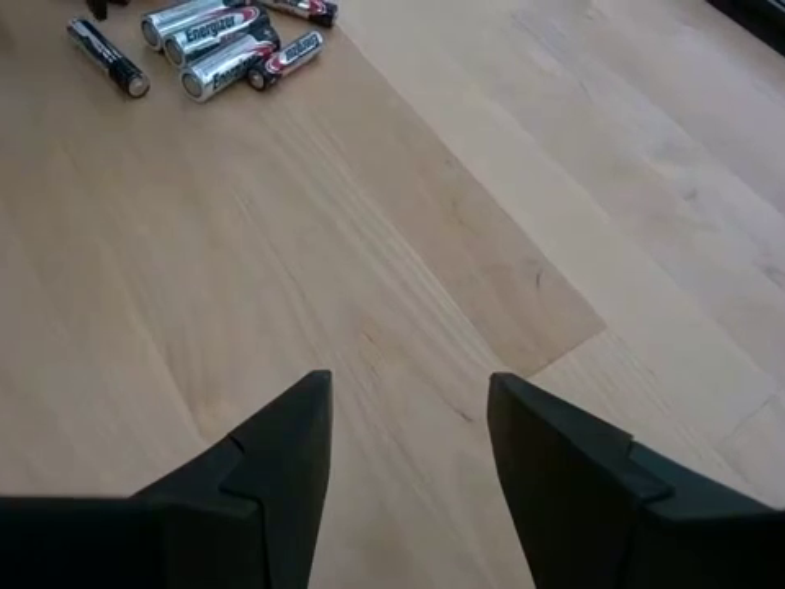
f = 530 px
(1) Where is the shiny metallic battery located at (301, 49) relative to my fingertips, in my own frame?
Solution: 3.9 centimeters to the left; 7.6 centimeters up; 16.4 centimeters forward
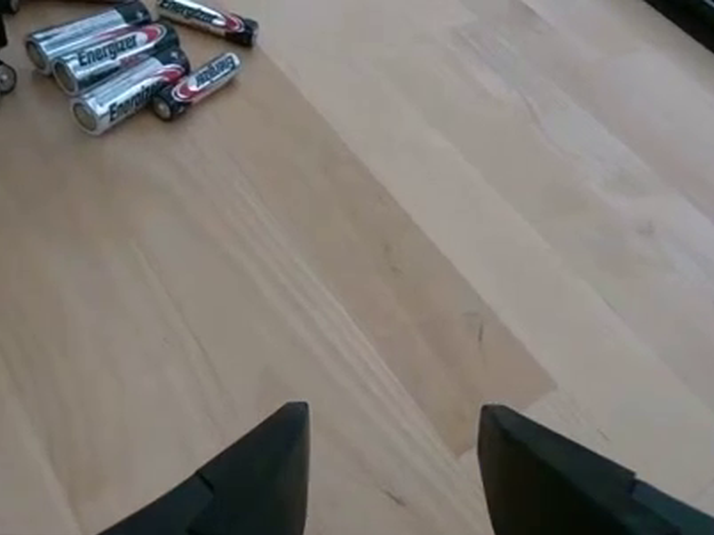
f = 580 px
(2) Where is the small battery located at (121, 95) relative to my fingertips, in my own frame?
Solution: 9.0 centimeters to the left; 6.0 centimeters up; 12.3 centimeters forward
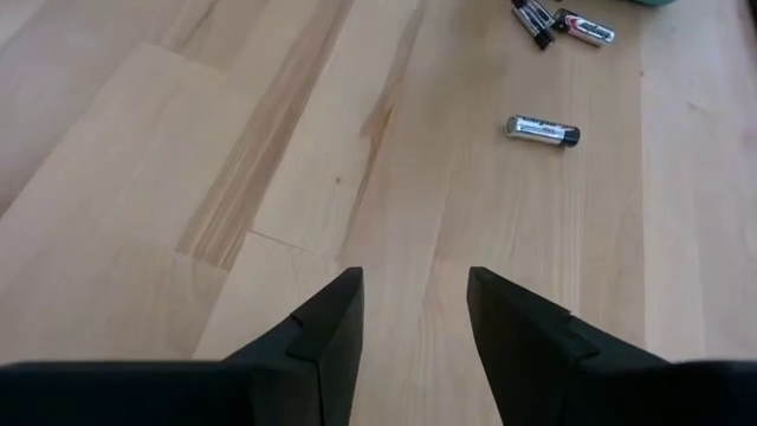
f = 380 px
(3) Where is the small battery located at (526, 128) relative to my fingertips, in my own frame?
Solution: 8.5 centimeters to the right; 2.0 centimeters up; 15.9 centimeters forward
